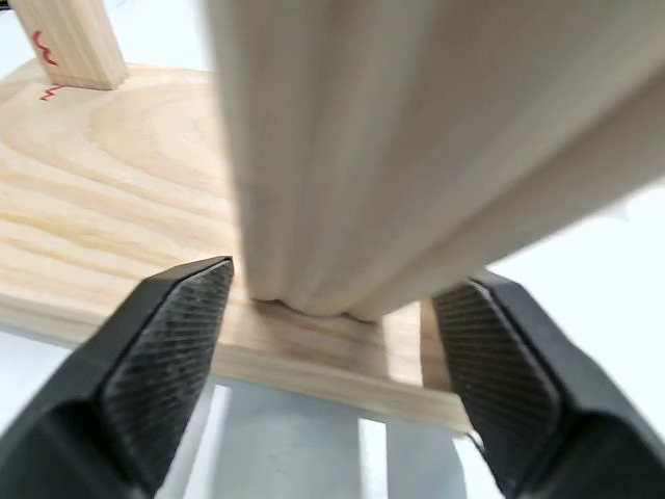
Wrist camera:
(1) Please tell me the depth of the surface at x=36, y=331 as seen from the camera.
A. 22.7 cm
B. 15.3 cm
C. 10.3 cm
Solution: C. 10.3 cm
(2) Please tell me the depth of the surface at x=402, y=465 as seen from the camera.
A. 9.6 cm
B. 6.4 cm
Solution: A. 9.6 cm
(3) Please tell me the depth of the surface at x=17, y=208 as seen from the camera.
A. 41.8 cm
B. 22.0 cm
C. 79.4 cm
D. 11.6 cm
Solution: D. 11.6 cm
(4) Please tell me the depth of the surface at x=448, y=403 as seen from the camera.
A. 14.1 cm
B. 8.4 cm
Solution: B. 8.4 cm
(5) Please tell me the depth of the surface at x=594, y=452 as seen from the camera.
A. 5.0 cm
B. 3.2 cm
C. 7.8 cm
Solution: A. 5.0 cm
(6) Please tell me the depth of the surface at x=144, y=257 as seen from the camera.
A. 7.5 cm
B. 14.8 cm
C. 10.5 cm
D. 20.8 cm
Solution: C. 10.5 cm
